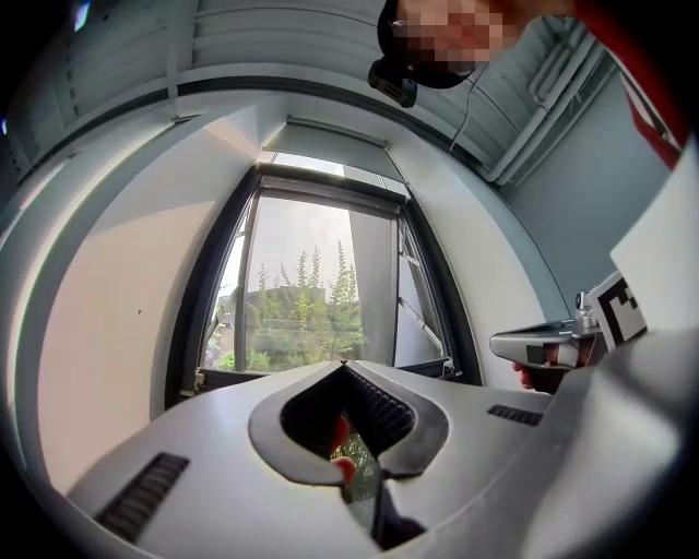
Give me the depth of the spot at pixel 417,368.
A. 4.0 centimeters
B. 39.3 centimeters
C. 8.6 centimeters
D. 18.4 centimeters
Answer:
B.
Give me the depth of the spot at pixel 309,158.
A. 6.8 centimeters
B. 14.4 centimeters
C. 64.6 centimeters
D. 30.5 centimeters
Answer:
C.
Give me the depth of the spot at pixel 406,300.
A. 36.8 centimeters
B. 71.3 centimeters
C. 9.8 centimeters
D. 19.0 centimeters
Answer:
B.
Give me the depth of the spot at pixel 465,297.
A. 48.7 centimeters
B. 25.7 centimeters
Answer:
A.
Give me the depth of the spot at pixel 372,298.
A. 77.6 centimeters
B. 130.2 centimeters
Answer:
A.
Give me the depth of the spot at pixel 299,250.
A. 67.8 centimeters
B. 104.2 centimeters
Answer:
A.
